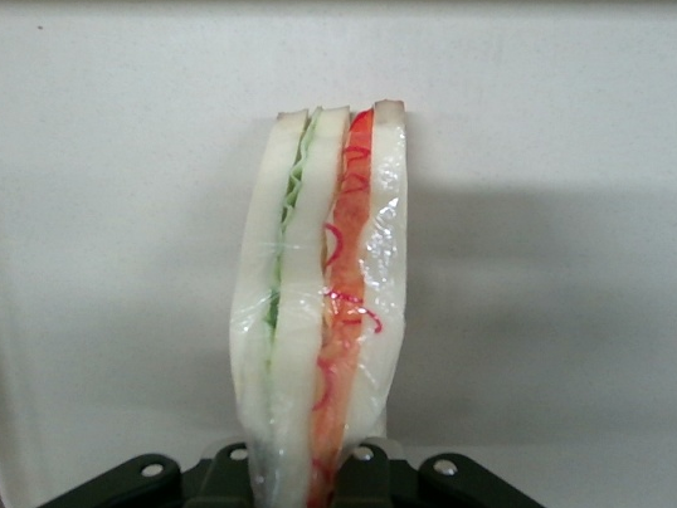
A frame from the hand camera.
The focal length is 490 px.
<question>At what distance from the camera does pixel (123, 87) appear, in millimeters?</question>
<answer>Roughly 197 mm.</answer>
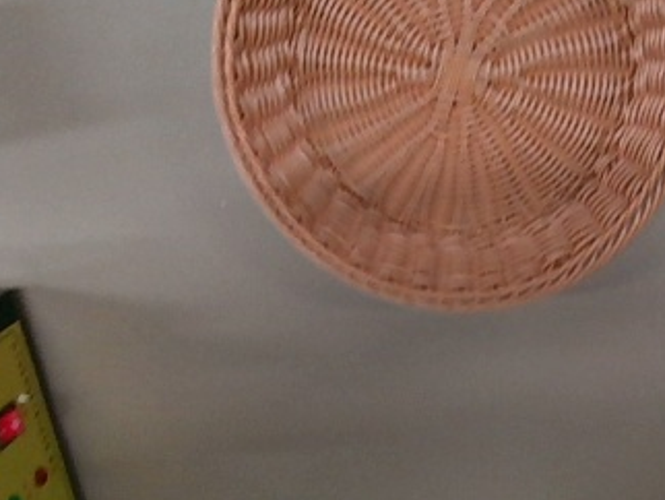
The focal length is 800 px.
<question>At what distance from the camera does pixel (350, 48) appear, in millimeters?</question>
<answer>Roughly 530 mm.</answer>
